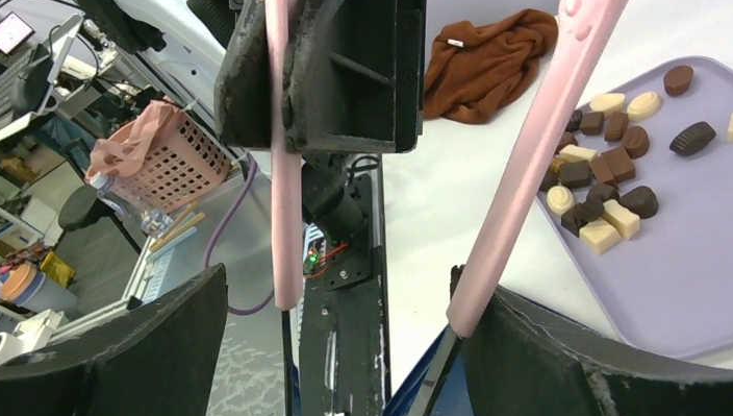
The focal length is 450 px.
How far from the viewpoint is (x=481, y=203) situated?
0.546 meters

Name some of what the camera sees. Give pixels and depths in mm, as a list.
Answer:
- chocolate (611,169): 462 mm
- lavender tray (716,263): 374 mm

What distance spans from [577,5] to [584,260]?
0.378 metres

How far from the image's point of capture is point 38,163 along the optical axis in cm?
439.9

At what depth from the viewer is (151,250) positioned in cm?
92.0

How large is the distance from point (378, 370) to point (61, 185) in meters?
4.557

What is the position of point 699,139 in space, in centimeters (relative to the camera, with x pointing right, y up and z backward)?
(30.8, 6.3, -43.4)

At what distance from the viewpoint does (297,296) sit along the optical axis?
0.110 metres

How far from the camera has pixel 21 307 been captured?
9.659ft

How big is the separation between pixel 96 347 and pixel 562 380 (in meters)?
0.081

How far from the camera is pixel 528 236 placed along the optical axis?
1.585ft

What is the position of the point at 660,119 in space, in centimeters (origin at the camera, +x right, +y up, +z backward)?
(30.8, 9.2, -48.9)

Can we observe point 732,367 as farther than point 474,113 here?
No

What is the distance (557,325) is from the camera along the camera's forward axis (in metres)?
0.094

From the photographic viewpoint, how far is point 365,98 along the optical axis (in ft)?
0.506

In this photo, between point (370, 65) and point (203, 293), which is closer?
point (203, 293)

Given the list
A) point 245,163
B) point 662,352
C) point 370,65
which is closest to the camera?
point 370,65

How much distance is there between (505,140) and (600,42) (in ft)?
1.690
